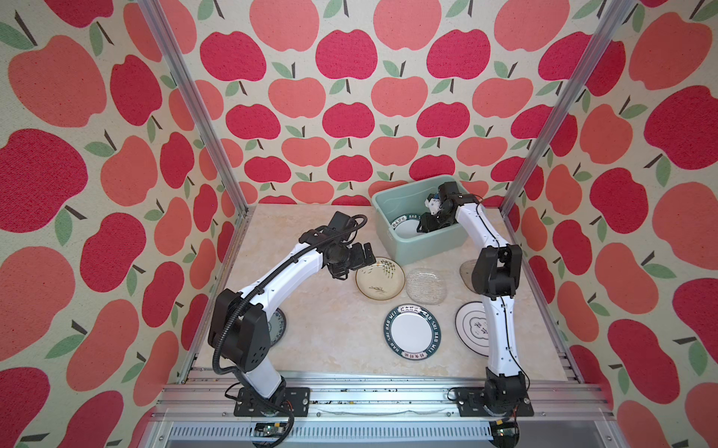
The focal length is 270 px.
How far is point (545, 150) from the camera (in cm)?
100.2
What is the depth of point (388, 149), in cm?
105.4
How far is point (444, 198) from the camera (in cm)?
90.1
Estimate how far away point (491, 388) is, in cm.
67.0
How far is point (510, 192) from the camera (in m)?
1.18
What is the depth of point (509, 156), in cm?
107.9
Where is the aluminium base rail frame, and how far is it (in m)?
(342, 415), 0.736 m
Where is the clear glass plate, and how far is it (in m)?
(427, 286), 0.988 m
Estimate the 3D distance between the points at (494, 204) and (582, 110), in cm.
47.7
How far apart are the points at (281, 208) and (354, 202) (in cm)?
33.1
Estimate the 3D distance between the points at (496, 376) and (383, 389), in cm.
30.9
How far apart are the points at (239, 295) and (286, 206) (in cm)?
81.2
